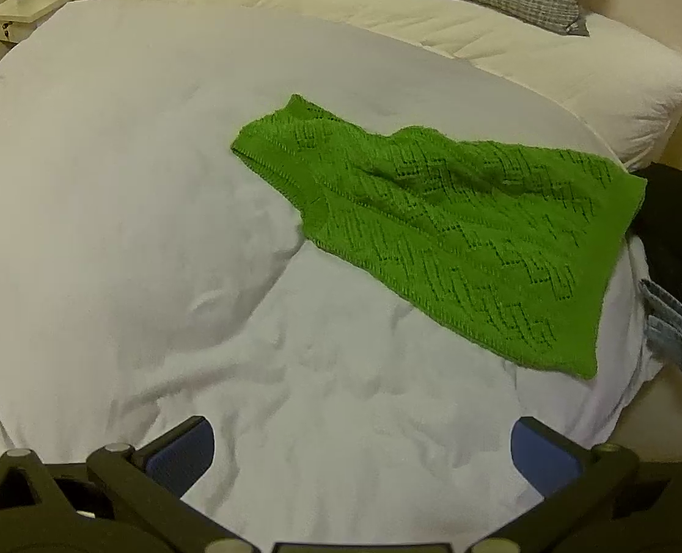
Which has more distance from the camera: point (x=408, y=96) or point (x=108, y=2)?
point (x=108, y=2)
Camera distance of the white bed seen at (x=96, y=226)? If it isn't there, say 'n/a'.
about 49.0 centimetres
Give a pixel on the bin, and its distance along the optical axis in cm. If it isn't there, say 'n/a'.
n/a
What is the Euclidean distance between point (x=3, y=160) and point (x=426, y=464)?
about 70.6 centimetres
